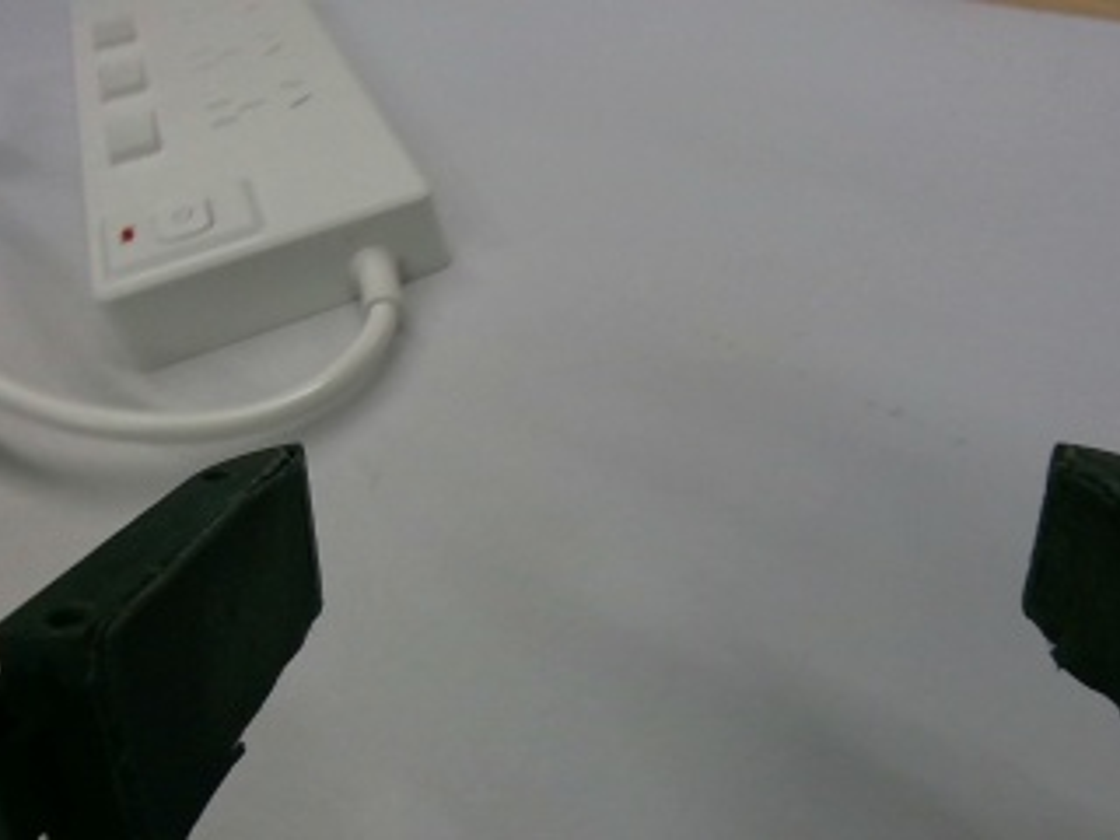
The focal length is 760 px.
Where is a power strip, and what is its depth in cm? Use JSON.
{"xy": [253, 180], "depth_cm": 20.5}
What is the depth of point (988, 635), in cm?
13.7
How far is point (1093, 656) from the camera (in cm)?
8.2
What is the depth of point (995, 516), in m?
0.15
